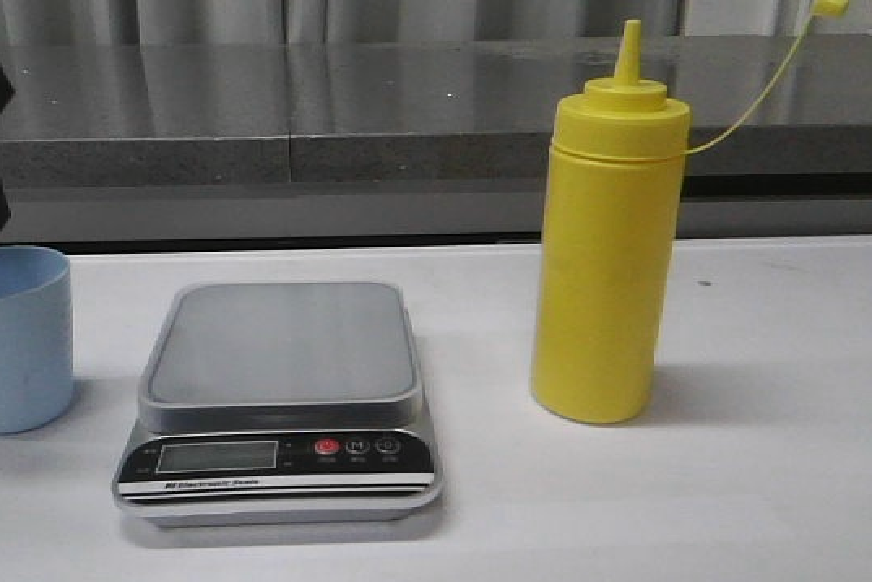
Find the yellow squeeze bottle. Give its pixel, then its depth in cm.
(621, 147), 36.9 cm
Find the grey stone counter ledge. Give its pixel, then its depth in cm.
(759, 109), 122.0 cm
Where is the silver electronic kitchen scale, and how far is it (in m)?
(259, 395), 0.393 m
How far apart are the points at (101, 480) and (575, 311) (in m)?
0.25
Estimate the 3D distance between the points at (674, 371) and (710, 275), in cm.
16.5
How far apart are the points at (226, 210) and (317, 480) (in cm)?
36.4
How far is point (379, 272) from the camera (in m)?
0.63
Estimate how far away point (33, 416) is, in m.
0.42
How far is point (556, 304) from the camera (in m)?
0.41
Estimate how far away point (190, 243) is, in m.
0.67
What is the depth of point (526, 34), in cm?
127.1
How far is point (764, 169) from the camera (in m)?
0.64
